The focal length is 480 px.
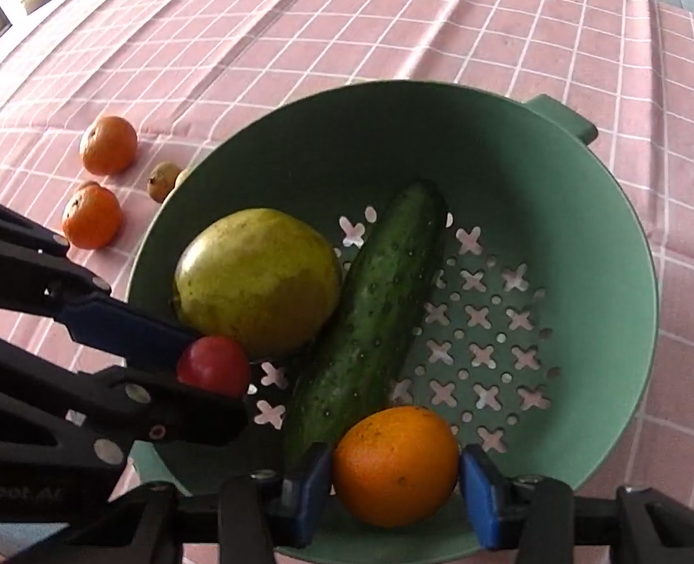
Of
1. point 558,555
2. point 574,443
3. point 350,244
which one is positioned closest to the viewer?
point 558,555

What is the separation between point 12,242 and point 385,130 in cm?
16.4

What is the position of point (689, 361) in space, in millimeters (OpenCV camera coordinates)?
(169, 35, 195)

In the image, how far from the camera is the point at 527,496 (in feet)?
0.30

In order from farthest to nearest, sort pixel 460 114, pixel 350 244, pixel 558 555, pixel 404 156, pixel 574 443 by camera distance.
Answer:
pixel 350 244 → pixel 404 156 → pixel 460 114 → pixel 574 443 → pixel 558 555

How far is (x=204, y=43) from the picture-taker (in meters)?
0.41

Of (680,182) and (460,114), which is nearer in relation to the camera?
(460,114)

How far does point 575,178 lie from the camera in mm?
178

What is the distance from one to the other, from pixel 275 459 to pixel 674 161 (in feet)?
0.96

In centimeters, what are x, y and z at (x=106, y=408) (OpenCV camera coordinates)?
(-5.4, 2.6, 9.5)

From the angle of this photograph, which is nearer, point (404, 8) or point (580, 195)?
point (580, 195)

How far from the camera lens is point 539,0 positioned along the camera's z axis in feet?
1.21

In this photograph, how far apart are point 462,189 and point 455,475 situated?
0.473ft

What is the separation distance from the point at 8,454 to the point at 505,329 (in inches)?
8.16

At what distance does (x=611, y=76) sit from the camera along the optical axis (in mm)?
304

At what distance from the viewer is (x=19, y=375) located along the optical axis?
8.4 centimetres

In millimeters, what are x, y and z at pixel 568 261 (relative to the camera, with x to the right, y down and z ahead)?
(94, -11, 194)

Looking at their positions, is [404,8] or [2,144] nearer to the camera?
[404,8]

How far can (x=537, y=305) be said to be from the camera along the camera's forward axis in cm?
21.7

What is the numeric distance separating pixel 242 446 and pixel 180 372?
48mm

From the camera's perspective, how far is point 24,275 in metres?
0.13

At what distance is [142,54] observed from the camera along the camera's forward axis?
43.4 cm

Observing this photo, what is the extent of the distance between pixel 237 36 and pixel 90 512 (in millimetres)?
429
